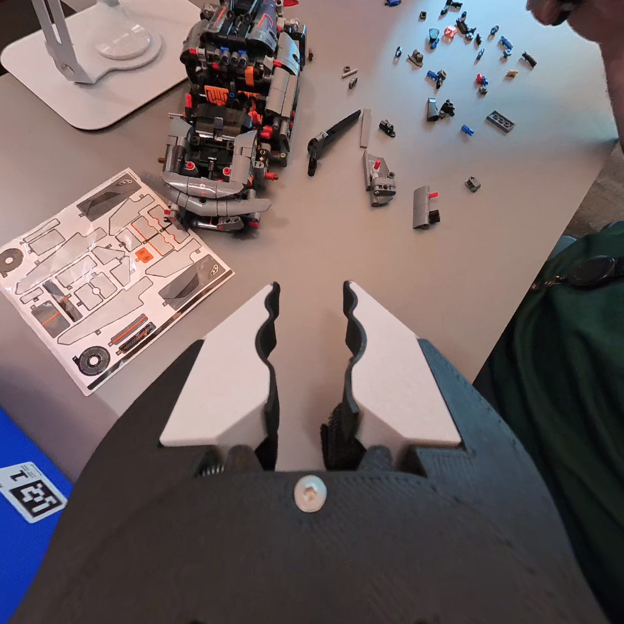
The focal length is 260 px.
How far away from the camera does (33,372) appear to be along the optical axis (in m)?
0.205

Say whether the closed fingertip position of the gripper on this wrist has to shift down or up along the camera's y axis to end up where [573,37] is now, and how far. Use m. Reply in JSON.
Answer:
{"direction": "up", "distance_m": 0.387}

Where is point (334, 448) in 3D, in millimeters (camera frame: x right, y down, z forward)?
(17, 105, 201)

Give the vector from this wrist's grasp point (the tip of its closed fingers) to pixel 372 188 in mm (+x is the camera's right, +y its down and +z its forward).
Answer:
(62, -111, 119)

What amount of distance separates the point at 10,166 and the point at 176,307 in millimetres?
227

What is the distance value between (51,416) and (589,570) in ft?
1.412

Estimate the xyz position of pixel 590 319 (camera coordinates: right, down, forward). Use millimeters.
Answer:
(220, 6, 207)

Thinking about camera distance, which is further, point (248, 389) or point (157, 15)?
point (157, 15)

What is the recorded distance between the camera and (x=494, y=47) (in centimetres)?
36.5

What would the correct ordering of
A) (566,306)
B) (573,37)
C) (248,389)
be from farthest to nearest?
(573,37) → (566,306) → (248,389)

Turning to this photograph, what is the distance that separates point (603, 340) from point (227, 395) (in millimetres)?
267

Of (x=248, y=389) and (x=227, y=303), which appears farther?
(x=227, y=303)

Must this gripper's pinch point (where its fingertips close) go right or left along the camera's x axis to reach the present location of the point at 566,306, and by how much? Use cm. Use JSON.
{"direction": "right", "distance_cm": 22.1}

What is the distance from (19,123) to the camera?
0.271 m

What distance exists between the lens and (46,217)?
0.800 feet

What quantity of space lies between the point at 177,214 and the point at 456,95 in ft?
1.212

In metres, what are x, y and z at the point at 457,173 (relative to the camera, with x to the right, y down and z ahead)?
(0.163, -0.156, 0.295)

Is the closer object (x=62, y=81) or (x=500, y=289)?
(x=500, y=289)

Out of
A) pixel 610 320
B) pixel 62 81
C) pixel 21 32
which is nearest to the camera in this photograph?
pixel 610 320

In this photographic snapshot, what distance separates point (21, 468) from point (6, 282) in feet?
0.516

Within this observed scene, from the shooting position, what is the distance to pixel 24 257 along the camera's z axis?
0.756 ft

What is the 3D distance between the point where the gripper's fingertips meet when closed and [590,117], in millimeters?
466

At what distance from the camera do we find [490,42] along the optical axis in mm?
368

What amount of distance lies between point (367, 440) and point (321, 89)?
0.392m

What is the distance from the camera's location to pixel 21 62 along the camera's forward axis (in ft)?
0.952

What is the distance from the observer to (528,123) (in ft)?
1.068

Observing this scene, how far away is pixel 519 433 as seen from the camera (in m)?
0.235
